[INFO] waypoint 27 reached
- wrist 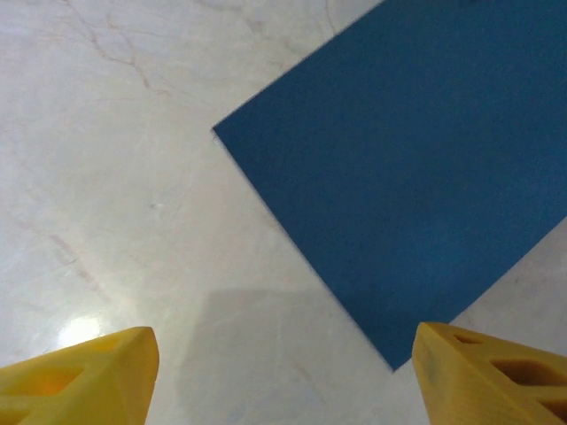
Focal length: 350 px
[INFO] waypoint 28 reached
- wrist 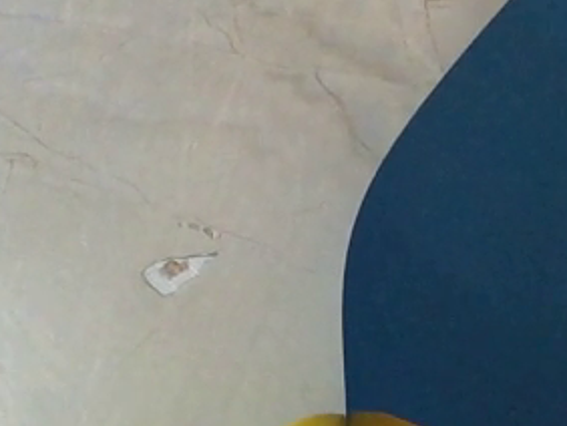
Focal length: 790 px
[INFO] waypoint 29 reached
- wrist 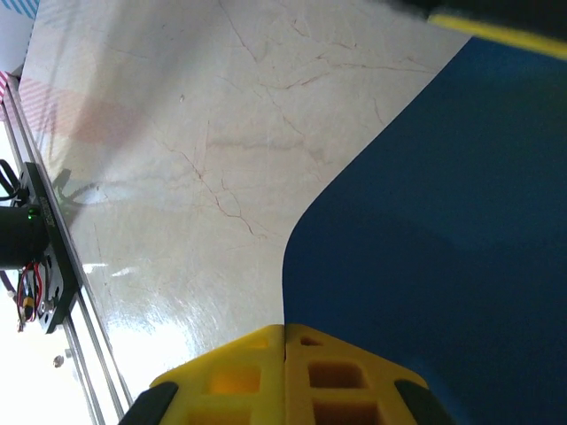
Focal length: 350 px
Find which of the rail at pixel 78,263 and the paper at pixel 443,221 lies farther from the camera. the rail
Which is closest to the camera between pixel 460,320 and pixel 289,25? pixel 460,320
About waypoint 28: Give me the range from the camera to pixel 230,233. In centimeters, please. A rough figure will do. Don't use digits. thirteen centimetres
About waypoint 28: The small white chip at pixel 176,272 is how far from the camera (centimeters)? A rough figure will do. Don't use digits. thirteen centimetres
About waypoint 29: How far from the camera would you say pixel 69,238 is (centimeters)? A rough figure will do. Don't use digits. thirty-two centimetres
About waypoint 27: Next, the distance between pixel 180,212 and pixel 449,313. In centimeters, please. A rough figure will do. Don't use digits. ten centimetres
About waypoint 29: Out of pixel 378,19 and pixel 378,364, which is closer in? pixel 378,364
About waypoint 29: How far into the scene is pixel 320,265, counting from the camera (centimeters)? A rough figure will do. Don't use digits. thirteen centimetres
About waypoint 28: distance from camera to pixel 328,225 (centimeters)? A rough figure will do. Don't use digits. thirteen centimetres
